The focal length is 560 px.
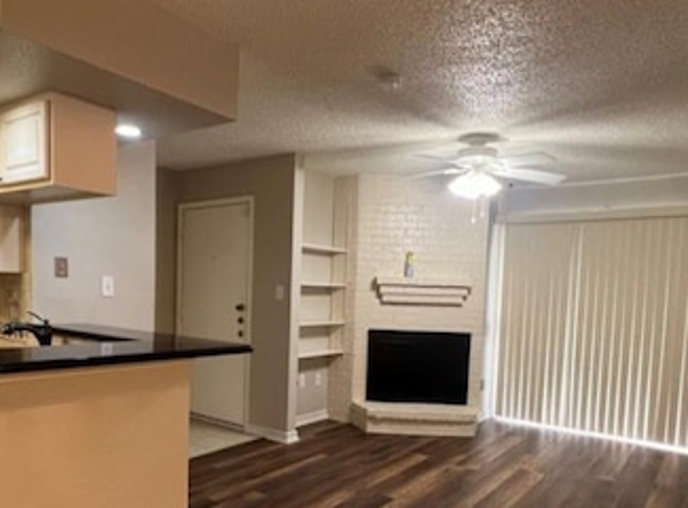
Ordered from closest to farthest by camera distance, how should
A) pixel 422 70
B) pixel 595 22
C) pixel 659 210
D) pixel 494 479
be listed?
pixel 595 22, pixel 422 70, pixel 494 479, pixel 659 210

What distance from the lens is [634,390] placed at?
5.21 meters

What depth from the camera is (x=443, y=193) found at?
5.55 metres

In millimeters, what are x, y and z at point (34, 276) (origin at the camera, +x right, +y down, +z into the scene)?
(-1801, 145, 3161)

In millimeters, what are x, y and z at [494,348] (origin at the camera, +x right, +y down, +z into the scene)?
(1571, 1041, 5975)

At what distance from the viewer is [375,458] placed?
168 inches

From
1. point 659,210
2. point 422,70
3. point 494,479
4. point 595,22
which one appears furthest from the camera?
point 659,210

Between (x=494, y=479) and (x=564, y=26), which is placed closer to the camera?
(x=564, y=26)

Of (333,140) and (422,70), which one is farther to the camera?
(333,140)

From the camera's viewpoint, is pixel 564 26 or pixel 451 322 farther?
pixel 451 322

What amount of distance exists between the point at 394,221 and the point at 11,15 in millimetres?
3971

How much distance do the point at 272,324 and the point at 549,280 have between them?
9.25 ft

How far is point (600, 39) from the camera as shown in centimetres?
259

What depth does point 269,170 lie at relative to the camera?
4889 millimetres

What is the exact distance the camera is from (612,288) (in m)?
5.36

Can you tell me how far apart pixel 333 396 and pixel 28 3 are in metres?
4.30

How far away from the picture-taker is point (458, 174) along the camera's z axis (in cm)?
465

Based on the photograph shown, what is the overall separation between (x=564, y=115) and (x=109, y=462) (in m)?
3.16

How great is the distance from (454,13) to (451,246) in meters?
3.31

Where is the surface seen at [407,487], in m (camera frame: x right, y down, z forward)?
(0.42, 1.60, 3.65)

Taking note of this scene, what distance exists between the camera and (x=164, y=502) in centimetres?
229

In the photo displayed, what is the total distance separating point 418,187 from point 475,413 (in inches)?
86.1

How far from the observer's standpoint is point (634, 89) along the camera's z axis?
3.19m
